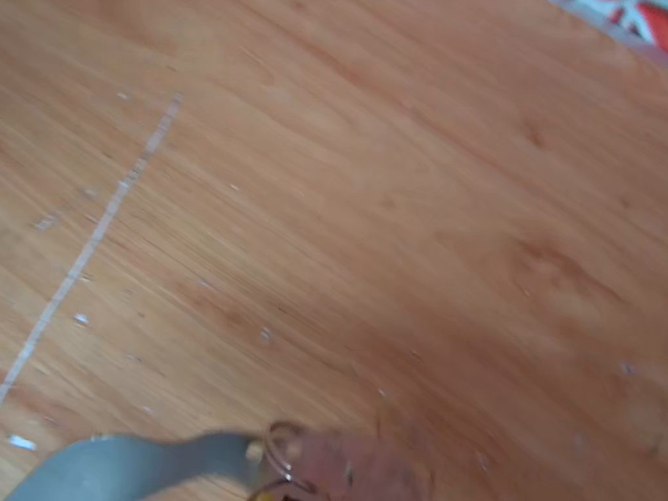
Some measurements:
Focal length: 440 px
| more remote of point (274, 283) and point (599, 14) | point (599, 14) |
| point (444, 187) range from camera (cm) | 24.3 |
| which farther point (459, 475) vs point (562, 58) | point (562, 58) |
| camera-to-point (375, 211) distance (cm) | 23.0 |
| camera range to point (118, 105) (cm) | 22.2 |
